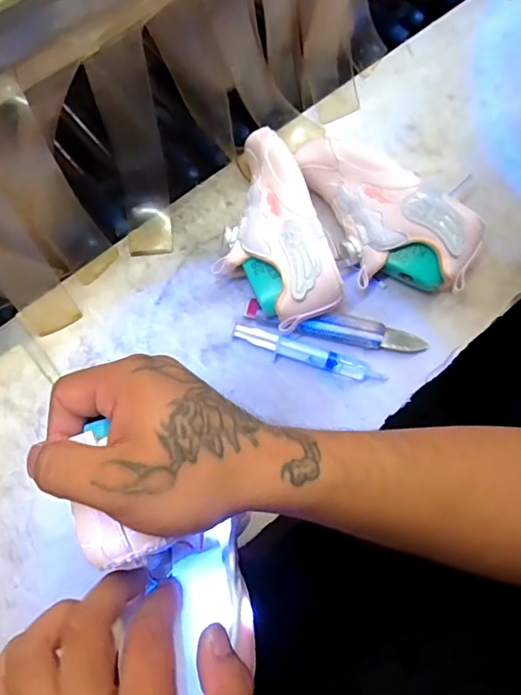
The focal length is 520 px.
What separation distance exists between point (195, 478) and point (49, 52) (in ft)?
0.932

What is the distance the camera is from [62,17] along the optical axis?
0.315 meters

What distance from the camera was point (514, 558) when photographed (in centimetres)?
28.4

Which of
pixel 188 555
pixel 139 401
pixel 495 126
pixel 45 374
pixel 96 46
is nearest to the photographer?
pixel 139 401

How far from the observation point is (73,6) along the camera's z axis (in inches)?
12.38

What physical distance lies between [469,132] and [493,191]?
76 mm

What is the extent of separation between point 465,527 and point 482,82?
0.486 m

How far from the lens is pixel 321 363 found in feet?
1.504

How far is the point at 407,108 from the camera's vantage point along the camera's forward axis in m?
0.552

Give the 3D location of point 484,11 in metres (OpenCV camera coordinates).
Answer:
(0.253, -0.379, 0.583)

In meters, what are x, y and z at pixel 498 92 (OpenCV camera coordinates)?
(0.252, -0.269, 0.546)

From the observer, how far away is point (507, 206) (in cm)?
50.4

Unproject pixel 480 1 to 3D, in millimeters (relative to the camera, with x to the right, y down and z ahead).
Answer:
(251, -394, 589)

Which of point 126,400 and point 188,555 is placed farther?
point 188,555

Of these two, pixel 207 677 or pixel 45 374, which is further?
pixel 45 374

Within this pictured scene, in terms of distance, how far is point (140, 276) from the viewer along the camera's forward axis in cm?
49.9

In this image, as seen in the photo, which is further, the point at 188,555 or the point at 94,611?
the point at 188,555

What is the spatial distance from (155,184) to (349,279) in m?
0.206

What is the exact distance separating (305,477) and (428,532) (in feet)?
0.273

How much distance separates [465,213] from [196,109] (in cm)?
25.3

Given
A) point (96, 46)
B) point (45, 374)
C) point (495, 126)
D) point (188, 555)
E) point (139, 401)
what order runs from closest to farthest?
point (139, 401)
point (188, 555)
point (96, 46)
point (45, 374)
point (495, 126)

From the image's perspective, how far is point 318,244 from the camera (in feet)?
1.415

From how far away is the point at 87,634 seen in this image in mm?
245
